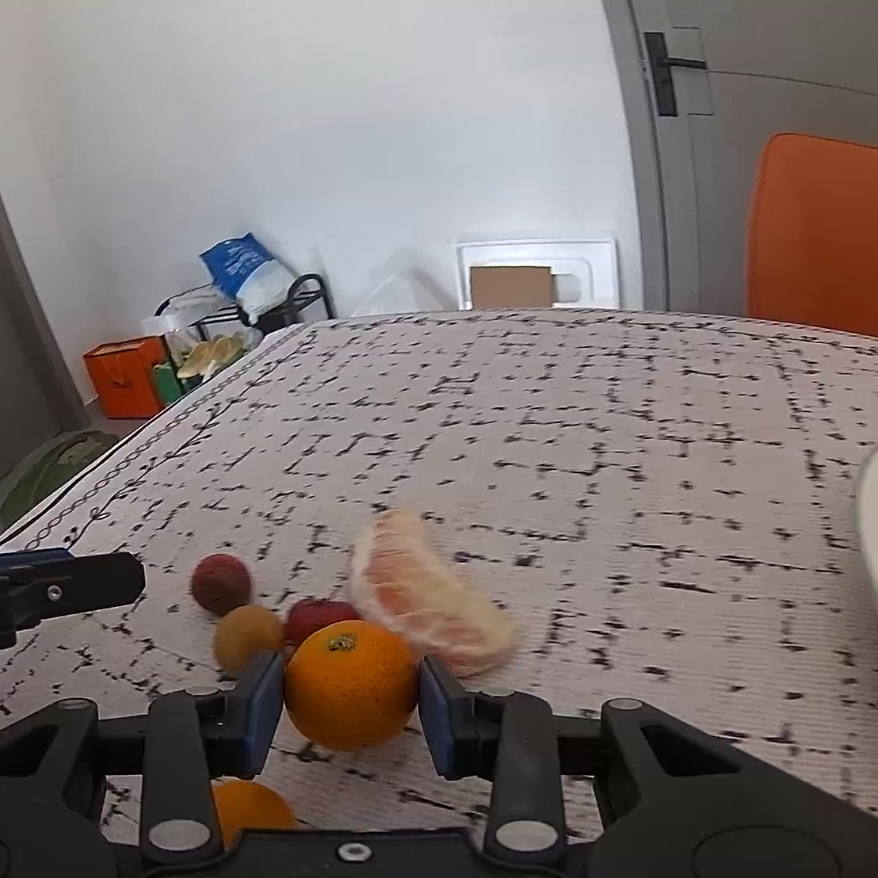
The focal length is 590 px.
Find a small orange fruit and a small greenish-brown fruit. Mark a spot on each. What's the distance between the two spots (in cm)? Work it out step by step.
Small orange fruit: pixel (353, 673), depth ≈ 12.4 cm
Small greenish-brown fruit: pixel (247, 631), depth ≈ 20.4 cm
Difference across the image ≈ 3.8 cm
Depth difference = 20.4 − 12.4 = 8.0 cm
Total distance = √(difference across the image² + depth difference²) = √(3.8² + 8.0²) = 8.9 cm
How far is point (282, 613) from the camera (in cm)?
23.8
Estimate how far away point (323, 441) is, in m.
0.339
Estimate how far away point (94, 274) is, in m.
2.288
